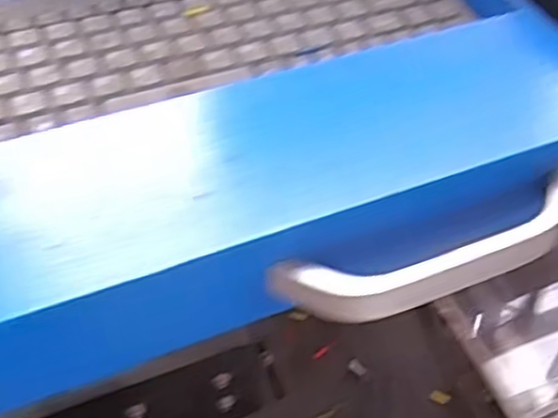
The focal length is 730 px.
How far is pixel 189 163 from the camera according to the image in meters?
0.355

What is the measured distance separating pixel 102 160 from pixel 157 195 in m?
0.029

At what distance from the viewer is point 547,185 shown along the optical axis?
0.310 m

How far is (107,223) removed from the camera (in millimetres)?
331

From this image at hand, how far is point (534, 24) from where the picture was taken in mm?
360

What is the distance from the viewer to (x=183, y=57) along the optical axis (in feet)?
1.293

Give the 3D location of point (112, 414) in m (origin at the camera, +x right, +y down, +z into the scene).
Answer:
(-0.110, 0.139, 0.540)

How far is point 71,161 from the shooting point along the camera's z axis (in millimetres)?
339

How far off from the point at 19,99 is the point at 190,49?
0.288 feet

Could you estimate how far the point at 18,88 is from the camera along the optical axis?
38.3 cm

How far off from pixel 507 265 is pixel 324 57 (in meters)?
0.159

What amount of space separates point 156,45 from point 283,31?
6.9cm

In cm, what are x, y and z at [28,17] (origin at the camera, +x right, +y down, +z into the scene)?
(-13.8, -10.9, 42.4)

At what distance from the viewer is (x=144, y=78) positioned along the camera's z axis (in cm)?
38.4

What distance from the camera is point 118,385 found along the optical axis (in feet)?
1.732

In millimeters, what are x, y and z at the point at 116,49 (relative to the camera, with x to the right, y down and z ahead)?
(-85, -86, 400)
